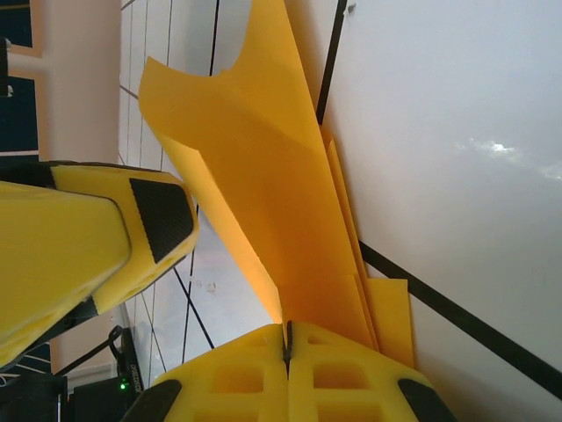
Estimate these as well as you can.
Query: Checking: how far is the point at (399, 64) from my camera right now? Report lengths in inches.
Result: 3.0 inches.
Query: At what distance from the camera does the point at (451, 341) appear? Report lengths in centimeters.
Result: 6.7 centimeters.
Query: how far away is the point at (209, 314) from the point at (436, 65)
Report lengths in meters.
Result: 0.163 meters.
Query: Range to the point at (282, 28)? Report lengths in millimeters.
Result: 106 millimeters.
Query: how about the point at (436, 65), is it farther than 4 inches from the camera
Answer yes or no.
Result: No.
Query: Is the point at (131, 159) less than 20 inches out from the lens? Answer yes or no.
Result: Yes.
